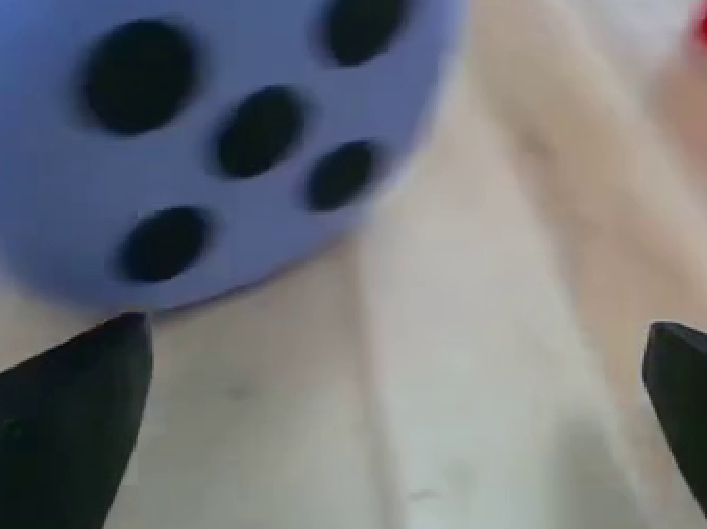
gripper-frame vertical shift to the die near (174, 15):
52 millimeters up
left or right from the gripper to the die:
Left
